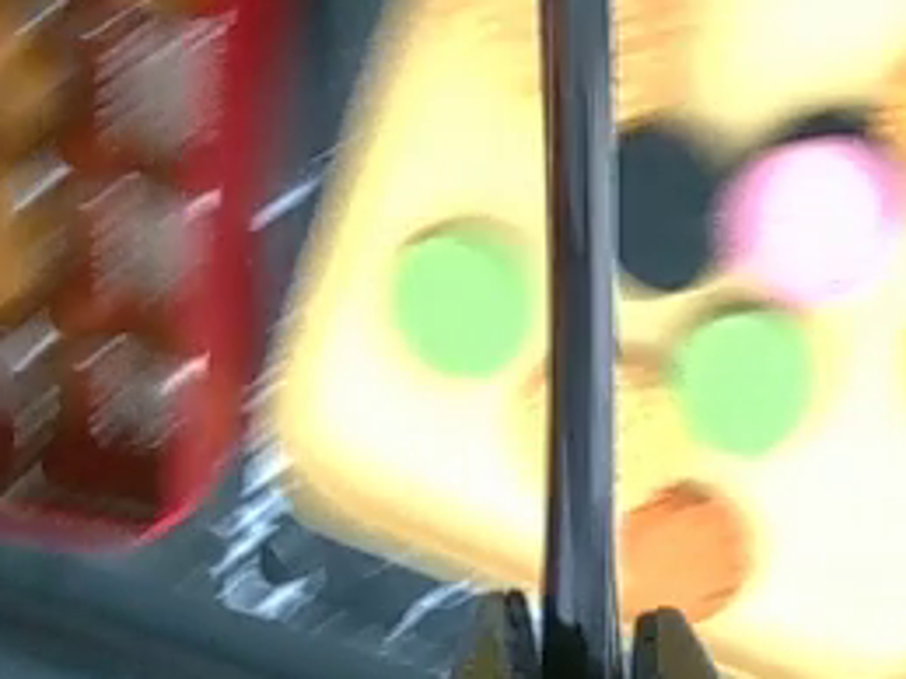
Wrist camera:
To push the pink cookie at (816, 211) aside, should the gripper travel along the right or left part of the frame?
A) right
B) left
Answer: A)
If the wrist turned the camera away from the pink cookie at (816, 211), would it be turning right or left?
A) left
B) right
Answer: A)
